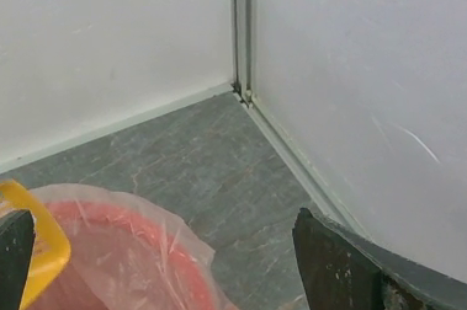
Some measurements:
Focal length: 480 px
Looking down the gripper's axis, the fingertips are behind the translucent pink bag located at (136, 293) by 9.6 cm.
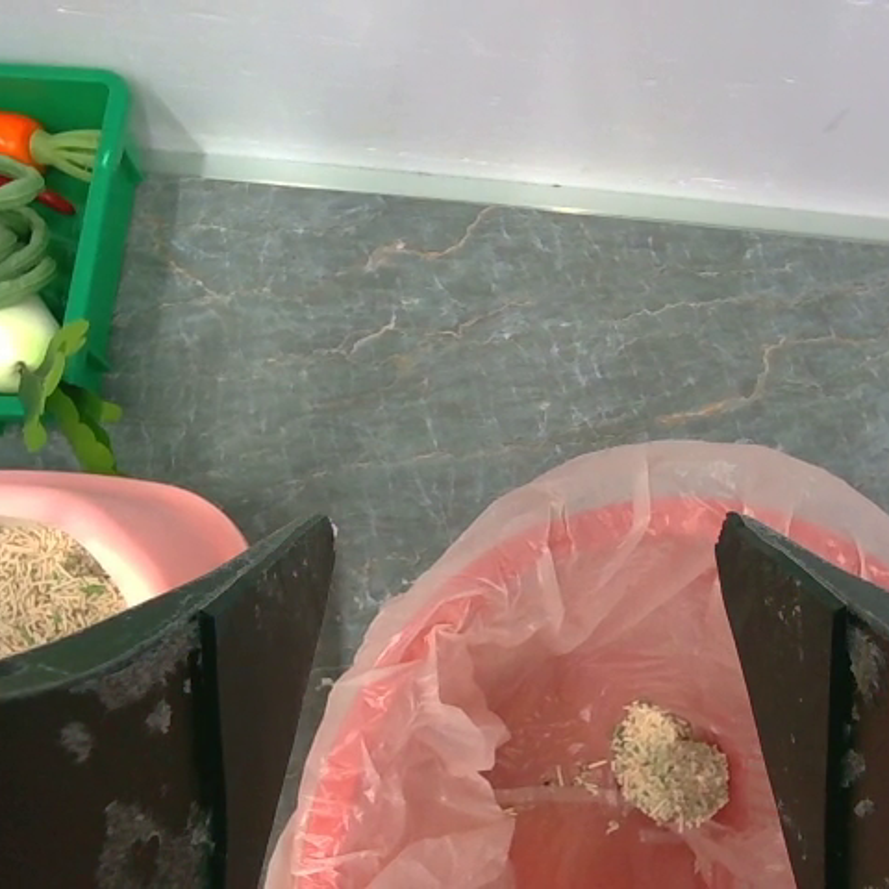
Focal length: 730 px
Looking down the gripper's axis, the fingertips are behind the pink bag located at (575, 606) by 4.7 cm.
